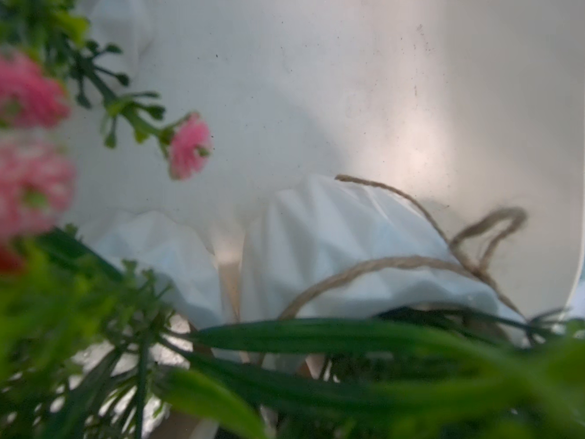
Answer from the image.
Could you estimate how far the box floor located at (327, 78) is from the camera, in inches? Answer in JSON.
Answer:
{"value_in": 6.6}
What's the distance from my viewpoint to the spot at pixel (259, 103), in inches? Answer in JSON.
Answer:
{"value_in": 6.2}
i need the depth for the spot at pixel (412, 56)
(Unit: inches) Answer in JSON.
Answer:
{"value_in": 7.3}
I'd like to know which is nearer the camera: the spot at pixel (241, 48) or the spot at pixel (412, 87). Answer in JSON.
Answer:
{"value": "spot at pixel (241, 48)"}
